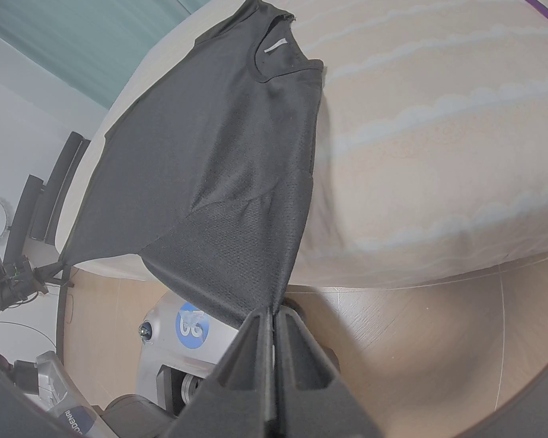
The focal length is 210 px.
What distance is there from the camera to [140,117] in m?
0.388

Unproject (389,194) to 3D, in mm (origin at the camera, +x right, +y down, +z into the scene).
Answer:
(71, -14, 116)

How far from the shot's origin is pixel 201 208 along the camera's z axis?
181 millimetres

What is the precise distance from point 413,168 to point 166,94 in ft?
1.482

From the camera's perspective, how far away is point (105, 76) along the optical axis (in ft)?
4.764

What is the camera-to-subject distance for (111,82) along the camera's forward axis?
1.543 meters

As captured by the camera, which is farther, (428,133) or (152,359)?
(152,359)

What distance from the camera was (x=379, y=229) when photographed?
0.122 meters

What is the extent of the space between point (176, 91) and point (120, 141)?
8.72 inches

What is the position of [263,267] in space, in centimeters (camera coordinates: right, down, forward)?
(-0.6, 3.0, 12.6)

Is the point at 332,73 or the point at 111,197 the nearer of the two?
the point at 332,73

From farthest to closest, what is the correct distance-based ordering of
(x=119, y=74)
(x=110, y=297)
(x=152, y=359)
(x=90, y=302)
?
(x=119, y=74) → (x=90, y=302) → (x=110, y=297) → (x=152, y=359)

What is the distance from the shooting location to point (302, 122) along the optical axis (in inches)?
5.64

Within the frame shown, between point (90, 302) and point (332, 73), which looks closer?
point (332, 73)

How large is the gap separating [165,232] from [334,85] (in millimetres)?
216

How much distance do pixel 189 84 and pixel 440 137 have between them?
36.3 centimetres

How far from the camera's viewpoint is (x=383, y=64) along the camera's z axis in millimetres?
133

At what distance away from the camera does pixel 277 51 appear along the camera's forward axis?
0.207 meters

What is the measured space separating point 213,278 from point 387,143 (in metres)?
0.153

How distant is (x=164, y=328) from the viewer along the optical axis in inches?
14.70

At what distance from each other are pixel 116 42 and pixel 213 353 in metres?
2.368

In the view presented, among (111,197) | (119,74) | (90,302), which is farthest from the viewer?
(119,74)

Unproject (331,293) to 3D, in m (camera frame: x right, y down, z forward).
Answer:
(0.143, 0.187, 0.494)
